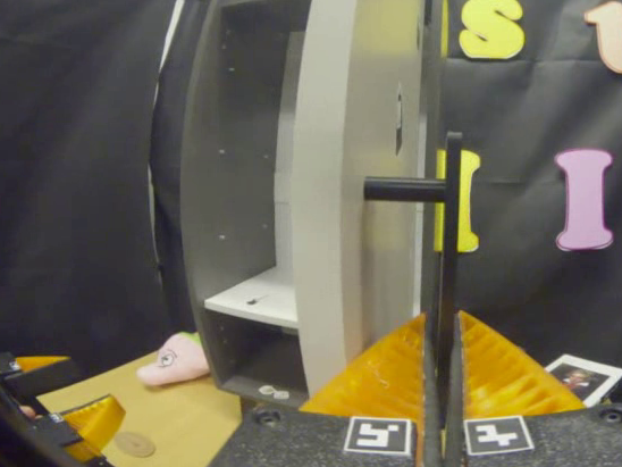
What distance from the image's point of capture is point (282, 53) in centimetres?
62.0

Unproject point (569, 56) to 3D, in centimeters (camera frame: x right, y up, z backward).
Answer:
(64.7, 52.3, -66.1)

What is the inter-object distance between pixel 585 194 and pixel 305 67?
890mm

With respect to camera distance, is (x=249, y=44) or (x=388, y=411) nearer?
(x=388, y=411)

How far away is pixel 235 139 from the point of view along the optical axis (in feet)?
1.925

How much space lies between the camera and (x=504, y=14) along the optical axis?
0.721m

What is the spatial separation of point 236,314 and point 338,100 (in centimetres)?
48.7

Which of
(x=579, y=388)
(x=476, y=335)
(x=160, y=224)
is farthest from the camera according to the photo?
(x=160, y=224)

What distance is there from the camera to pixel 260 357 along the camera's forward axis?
0.678 m

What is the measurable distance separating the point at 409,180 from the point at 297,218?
1.64 inches

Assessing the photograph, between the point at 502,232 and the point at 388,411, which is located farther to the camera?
the point at 502,232

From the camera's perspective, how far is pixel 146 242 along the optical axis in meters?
1.070

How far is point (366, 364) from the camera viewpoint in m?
0.111

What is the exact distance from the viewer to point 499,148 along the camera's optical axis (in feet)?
2.600

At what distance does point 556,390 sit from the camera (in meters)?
0.073

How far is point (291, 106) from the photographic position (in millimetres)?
653

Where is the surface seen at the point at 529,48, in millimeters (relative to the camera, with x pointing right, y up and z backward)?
(552, 559, -716)

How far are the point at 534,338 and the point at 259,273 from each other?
718mm

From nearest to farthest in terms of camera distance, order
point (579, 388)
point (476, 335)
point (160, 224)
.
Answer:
point (476, 335)
point (579, 388)
point (160, 224)

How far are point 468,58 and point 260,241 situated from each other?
0.734 meters

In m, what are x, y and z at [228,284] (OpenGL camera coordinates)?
(-0.144, -0.100, -0.611)

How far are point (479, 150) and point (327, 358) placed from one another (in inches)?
34.08

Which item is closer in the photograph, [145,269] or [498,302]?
[498,302]
